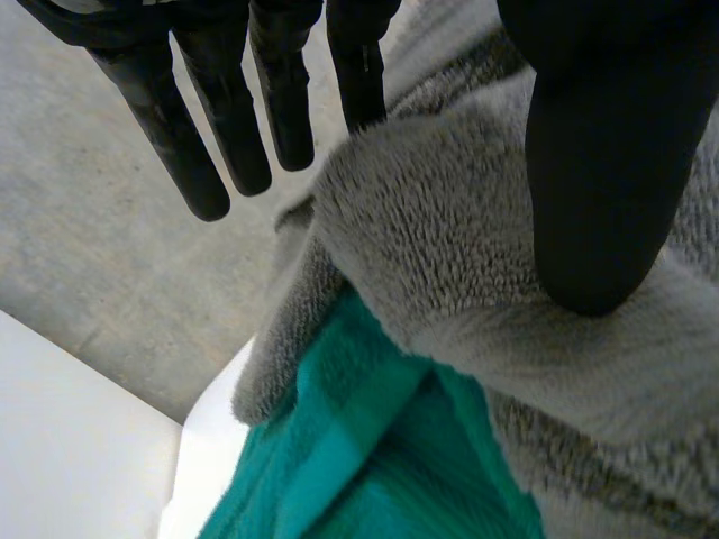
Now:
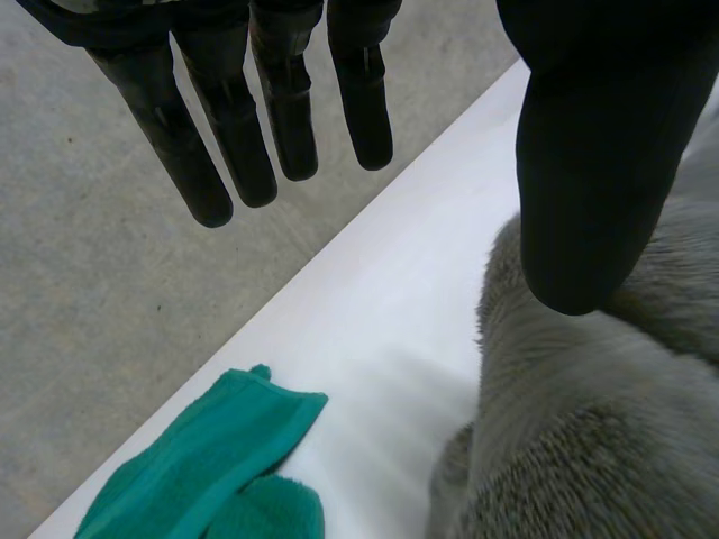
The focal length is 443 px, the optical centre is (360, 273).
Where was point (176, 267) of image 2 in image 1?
[333, 95]
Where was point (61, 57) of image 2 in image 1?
out of view
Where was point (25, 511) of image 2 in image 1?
[203, 359]
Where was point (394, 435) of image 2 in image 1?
out of view
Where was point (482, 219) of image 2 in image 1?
out of view
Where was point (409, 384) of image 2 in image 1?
out of view
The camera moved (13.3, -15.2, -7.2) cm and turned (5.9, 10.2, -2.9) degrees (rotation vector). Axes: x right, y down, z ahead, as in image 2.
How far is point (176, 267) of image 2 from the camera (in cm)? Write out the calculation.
Match in image 1: (333, 95)
Lens distortion: small
With the camera's turn undone = (333, 95) rotated by (-5.9, -10.2, 2.9) degrees = (262, 139)
Disparity in y = 139 - 267 = -128 px
Pixels from centre = 139 - 273 = -134 px
Depth = (focal length * move down - pixels from centre * move ahead) / disparity = (443 * (-15.2) - (-134) * (-7.2)) / (-128) = (-6733.6 - 964.8) / (-128) = -7698.4 / (-128) = 60.1 cm
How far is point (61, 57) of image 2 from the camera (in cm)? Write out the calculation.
Match in image 1: out of view, so can't triangulate
Estimated depth: about 51.1 cm
